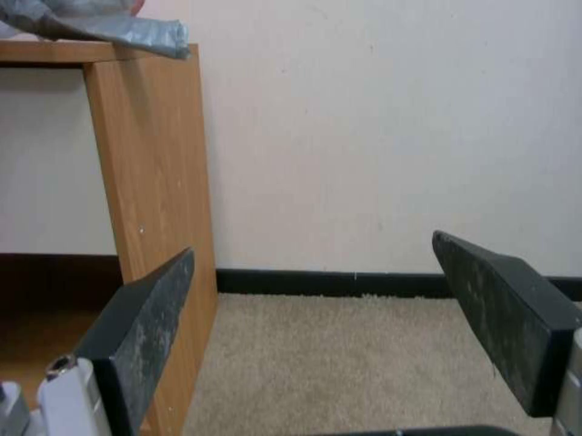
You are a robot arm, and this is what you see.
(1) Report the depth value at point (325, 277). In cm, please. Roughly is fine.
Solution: 75 centimeters
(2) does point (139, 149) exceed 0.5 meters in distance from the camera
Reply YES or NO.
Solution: NO
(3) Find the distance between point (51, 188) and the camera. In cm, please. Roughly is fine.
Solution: 30 centimeters
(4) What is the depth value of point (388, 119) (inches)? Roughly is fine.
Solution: 25 inches
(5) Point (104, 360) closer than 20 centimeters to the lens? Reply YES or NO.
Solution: YES
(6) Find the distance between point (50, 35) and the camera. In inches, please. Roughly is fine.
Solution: 11 inches
